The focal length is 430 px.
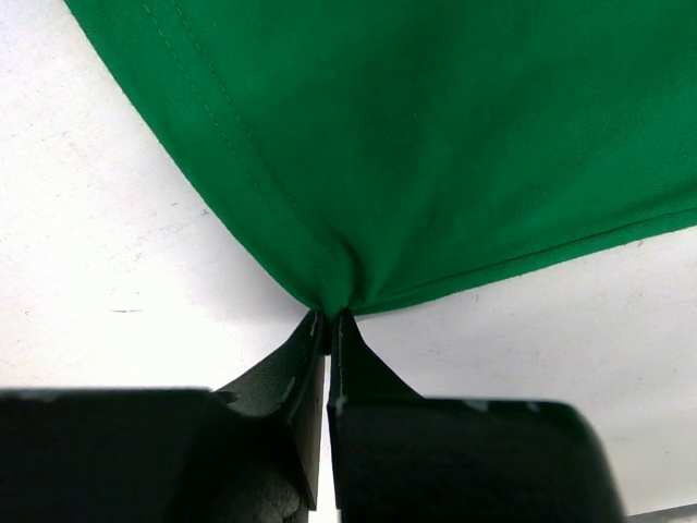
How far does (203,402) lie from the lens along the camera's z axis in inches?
1.30

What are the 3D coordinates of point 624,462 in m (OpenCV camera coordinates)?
(0.138, 0.098, 0.209)

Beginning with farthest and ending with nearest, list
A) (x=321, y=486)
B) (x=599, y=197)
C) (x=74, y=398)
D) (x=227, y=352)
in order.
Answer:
1. (x=227, y=352)
2. (x=599, y=197)
3. (x=321, y=486)
4. (x=74, y=398)

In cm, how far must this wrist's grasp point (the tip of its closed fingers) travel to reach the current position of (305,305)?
1.2

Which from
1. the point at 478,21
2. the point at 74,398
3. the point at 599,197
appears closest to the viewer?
the point at 74,398

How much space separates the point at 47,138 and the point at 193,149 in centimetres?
3.5

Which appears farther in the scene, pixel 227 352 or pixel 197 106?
pixel 227 352

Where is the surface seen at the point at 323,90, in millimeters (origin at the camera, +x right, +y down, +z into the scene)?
(-6, -42, 104)

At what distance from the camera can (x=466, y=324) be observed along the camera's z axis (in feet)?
0.488

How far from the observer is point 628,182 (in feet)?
0.387

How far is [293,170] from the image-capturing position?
11.6 centimetres

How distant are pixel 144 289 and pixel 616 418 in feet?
0.656

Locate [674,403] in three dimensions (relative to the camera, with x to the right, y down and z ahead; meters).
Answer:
(0.140, 0.060, 0.180)

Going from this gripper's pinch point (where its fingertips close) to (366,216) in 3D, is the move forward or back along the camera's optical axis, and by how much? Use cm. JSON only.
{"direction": "back", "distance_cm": 2.7}

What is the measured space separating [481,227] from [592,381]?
95mm

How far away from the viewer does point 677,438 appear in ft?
0.646

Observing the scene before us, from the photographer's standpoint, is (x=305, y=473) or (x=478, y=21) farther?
(x=478, y=21)

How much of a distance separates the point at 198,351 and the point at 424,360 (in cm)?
8.3

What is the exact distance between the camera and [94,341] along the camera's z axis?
14.9 cm

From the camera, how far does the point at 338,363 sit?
9.3cm

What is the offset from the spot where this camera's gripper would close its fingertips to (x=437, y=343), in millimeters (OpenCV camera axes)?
(39, 11, 5)

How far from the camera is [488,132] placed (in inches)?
4.30

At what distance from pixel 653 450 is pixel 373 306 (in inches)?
6.70

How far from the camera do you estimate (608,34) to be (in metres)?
0.097

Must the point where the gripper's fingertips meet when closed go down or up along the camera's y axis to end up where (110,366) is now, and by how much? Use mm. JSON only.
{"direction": "down", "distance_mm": 20}

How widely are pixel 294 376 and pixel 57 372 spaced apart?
0.408ft

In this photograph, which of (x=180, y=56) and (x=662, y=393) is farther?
(x=662, y=393)
